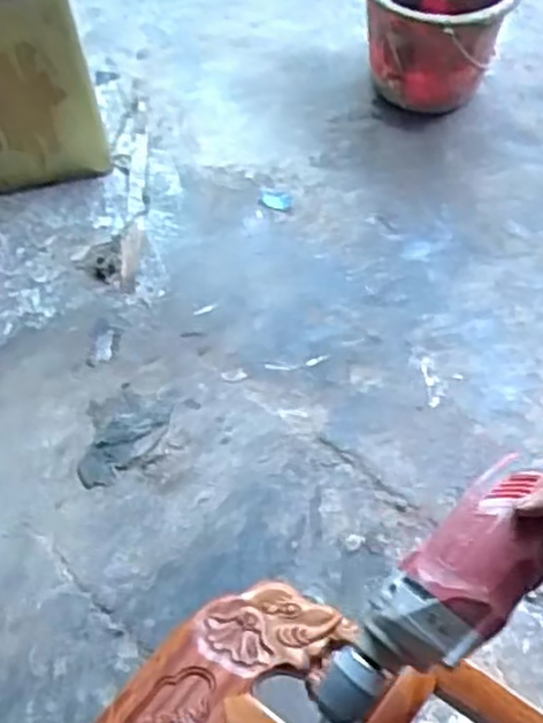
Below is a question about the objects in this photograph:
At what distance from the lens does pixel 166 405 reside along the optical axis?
896mm

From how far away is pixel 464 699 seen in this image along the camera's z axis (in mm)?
578

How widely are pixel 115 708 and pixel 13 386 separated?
42.6 centimetres

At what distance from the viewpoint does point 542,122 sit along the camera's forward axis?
3.778 feet

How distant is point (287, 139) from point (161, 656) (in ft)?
2.481

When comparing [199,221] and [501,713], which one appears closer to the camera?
[501,713]

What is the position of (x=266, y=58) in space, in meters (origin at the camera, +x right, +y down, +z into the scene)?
(-0.005, -0.442, 1.219)

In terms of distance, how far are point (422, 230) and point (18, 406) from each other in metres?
0.544

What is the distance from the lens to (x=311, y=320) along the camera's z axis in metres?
0.977

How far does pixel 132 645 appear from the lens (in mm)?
753

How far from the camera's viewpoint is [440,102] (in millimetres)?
1130

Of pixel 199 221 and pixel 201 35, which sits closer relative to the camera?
pixel 199 221

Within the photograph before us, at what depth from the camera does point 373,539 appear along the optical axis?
81.9 cm

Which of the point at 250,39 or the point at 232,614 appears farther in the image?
the point at 250,39

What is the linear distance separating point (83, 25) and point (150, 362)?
2.040 ft

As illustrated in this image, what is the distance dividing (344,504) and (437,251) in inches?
14.80

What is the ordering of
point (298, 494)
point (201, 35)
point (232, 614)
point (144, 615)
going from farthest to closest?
point (201, 35) > point (298, 494) > point (144, 615) > point (232, 614)

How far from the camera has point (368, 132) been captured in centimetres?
113.3

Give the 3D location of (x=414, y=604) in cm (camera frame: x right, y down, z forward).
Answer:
(9.5, 16.2, 51.1)

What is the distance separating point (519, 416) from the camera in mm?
892

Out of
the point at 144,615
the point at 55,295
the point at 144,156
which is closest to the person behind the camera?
the point at 144,615

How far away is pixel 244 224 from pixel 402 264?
0.210m

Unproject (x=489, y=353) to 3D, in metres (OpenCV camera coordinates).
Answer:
(0.261, -0.009, 0.938)
